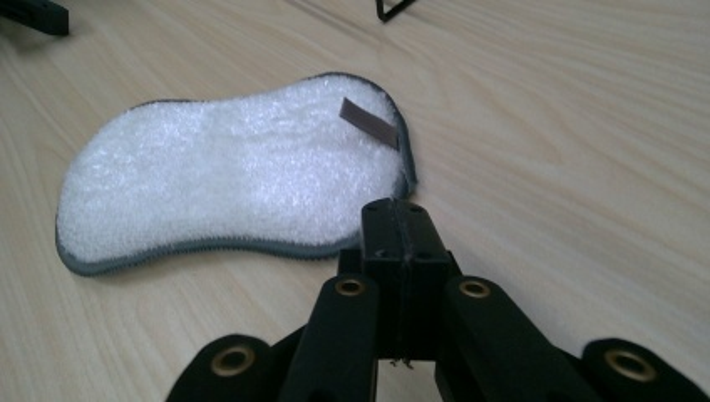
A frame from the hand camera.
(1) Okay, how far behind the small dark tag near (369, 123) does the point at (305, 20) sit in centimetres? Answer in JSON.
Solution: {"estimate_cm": 8.4}
